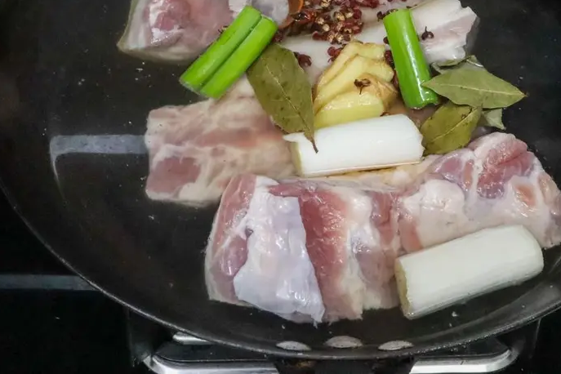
Prompt: The white scallion segment at pixel (465,269) — how wide is it in reality? A rough figure will do.
Response: 1 inch

Prompt: How broad is the raw pork belly slice at pixel (296,234)?
(A) 6 inches
(B) 3 inches
(C) 13 inches
Response: (B)

Prompt: The dried bay leaf at pixel (283,90) — how wide is it in reality? A rough figure will do.
Response: 1 inch

